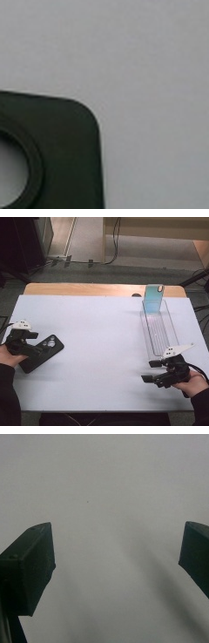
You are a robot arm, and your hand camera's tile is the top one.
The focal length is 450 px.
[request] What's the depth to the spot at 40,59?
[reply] I'd estimate 7.5 inches.
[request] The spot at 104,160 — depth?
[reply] Somewhere near 6.9 inches.
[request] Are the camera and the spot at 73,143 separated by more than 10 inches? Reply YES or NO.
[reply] NO
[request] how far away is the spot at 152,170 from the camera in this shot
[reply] Somewhere near 7.1 inches.
